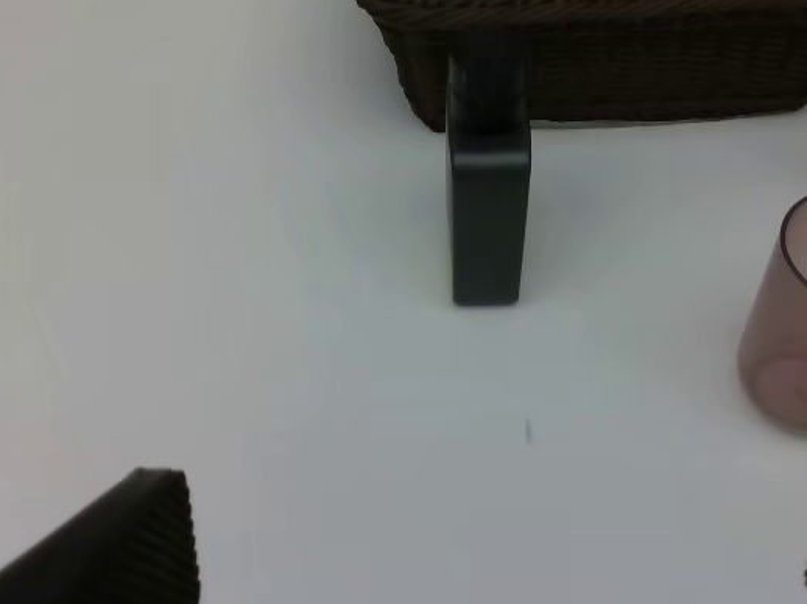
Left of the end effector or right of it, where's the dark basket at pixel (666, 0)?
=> right
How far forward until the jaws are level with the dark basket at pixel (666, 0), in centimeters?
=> 37.5
